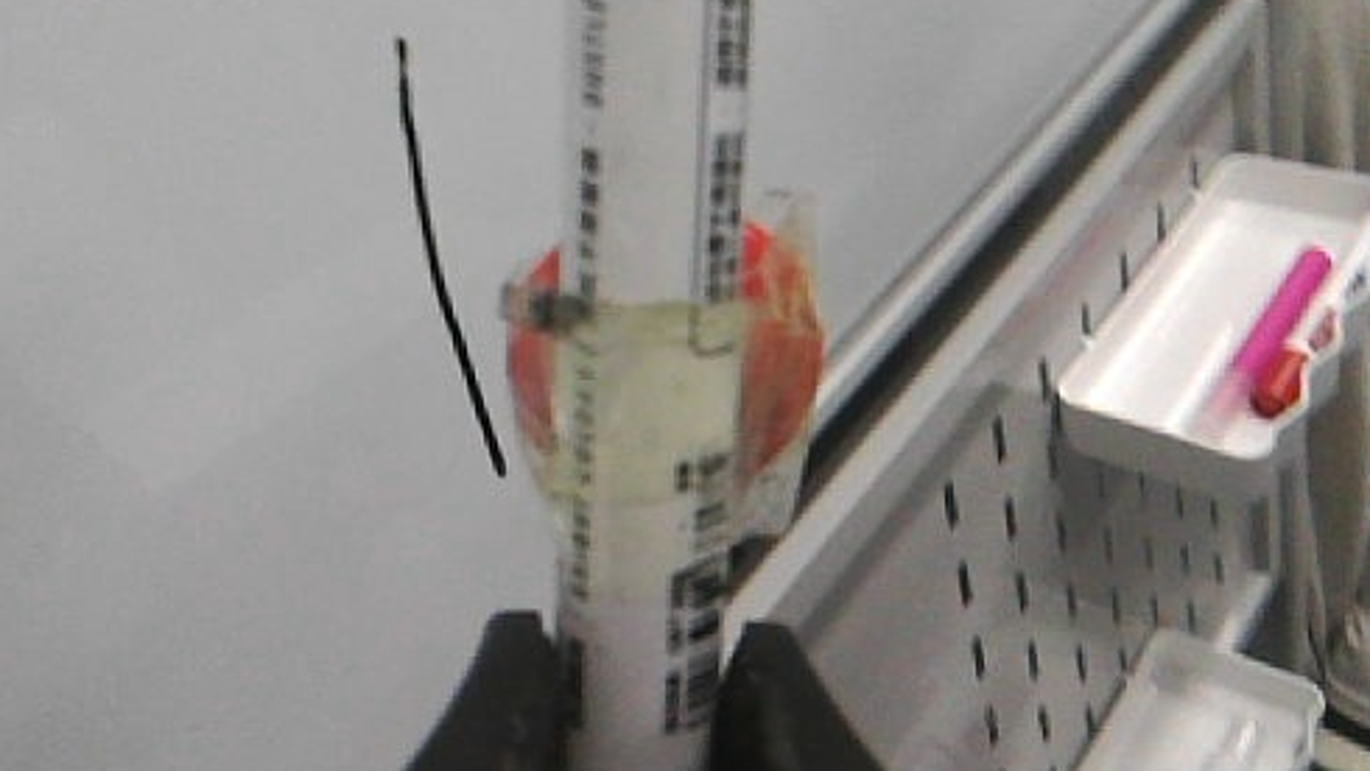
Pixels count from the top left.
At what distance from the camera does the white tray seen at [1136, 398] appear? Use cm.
58.2 cm
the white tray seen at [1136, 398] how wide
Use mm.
96 mm
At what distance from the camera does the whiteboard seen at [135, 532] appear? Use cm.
25.4 cm
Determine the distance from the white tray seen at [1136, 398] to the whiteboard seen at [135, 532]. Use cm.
44.5 cm
